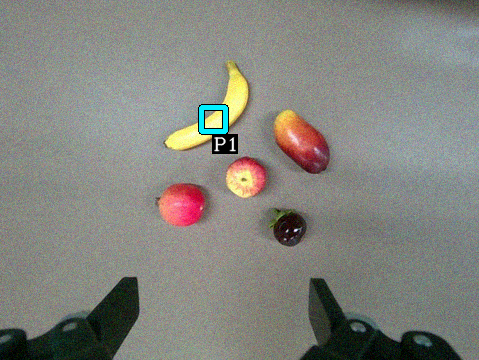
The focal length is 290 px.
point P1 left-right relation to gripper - Left.
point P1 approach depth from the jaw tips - 349 millimeters.
